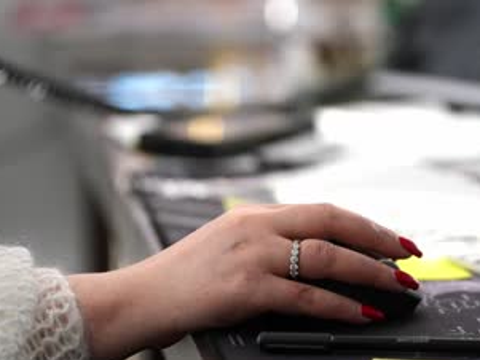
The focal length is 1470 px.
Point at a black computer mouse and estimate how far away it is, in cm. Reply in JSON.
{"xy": [375, 295], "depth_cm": 76.7}
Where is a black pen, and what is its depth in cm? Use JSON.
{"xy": [388, 344], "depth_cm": 72.6}
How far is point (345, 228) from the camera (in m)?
0.777
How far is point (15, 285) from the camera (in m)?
0.740
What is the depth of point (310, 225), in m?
0.777
